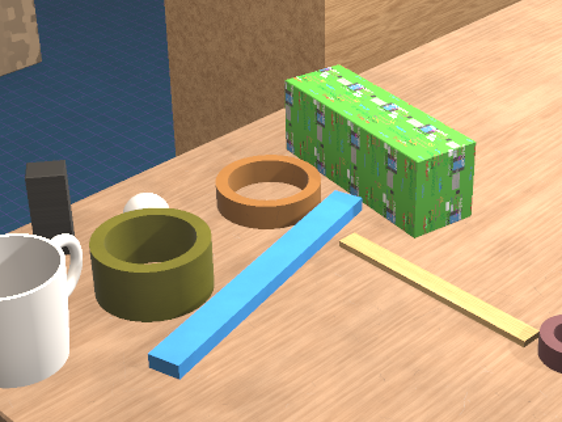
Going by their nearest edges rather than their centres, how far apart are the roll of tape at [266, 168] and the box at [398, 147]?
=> 0.8in.
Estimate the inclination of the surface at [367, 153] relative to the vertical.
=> 0 degrees.
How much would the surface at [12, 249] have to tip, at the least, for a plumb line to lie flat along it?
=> 3 degrees.
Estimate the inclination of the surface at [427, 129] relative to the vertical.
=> 90 degrees.
